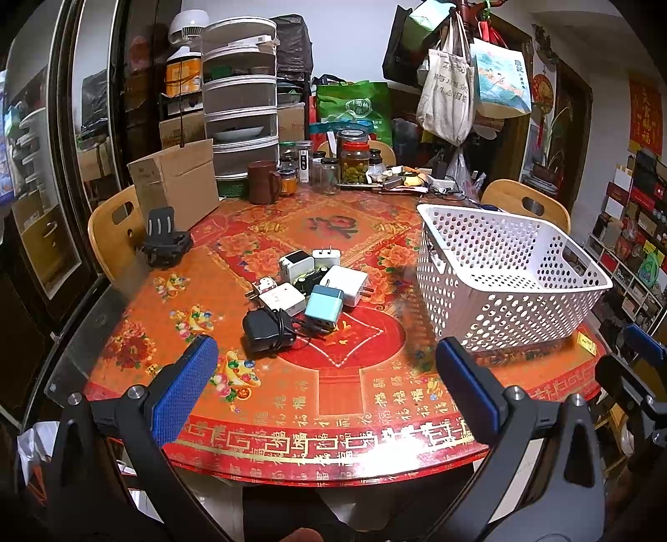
(1) Where in the image can you see the drawer tower?
Solution: 239,96
(2) Looking at this photo, what's the depth of the cardboard box located at 175,187? Spell it out.
Solution: forty-nine centimetres
(3) How far apart are the table located at 333,400 and the surface at 337,118 in real space, point to point? Spell it out.
Solution: one hundred twenty-five centimetres
(4) More than 14 centimetres between the camera and the surface at 134,345? (yes/no)
Solution: yes
(5) Where in the image can you see a black adapter?
Solution: 264,331
(6) Which is nearer in depth, the surface at 269,321 or the surface at 281,294?
Solution: the surface at 269,321
